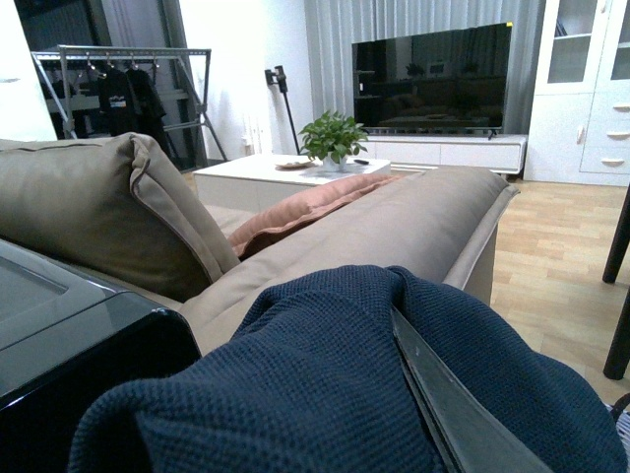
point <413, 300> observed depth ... 102mm
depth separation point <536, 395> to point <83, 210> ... 434mm
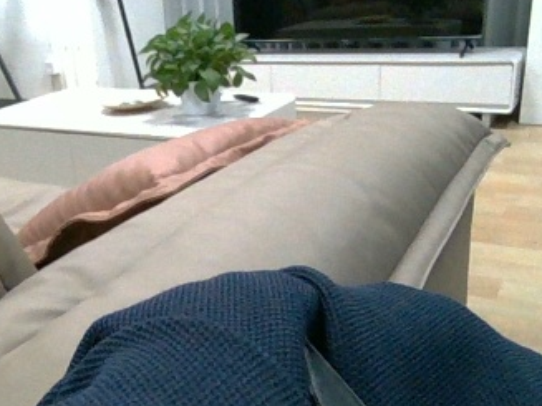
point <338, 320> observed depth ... 102mm
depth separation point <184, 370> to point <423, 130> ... 847mm
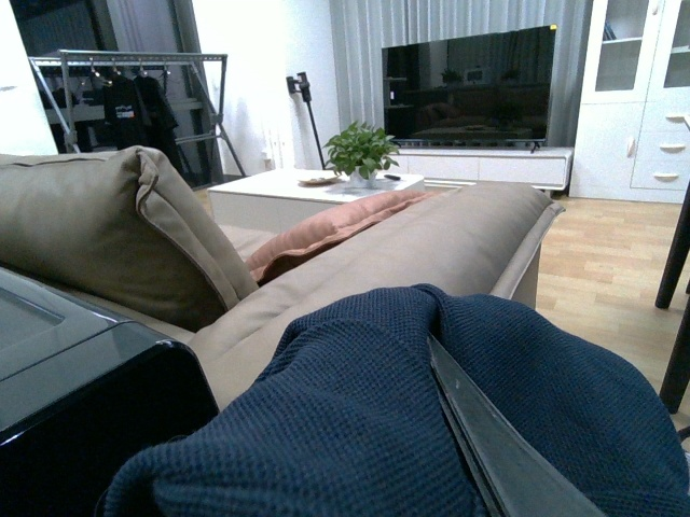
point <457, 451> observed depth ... 66mm
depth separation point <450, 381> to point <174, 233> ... 452mm
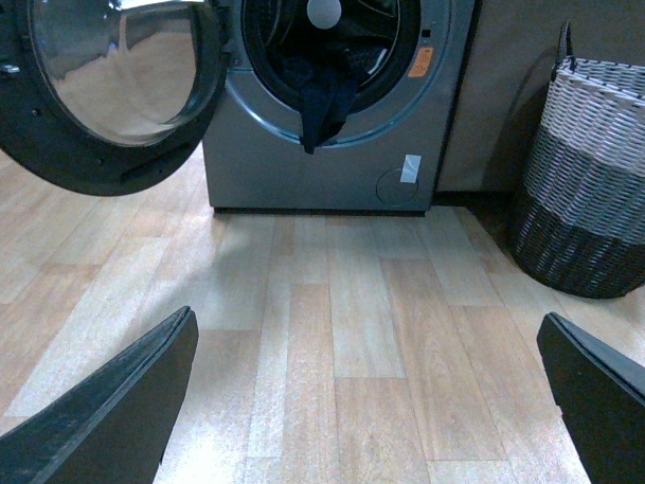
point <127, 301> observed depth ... 872mm
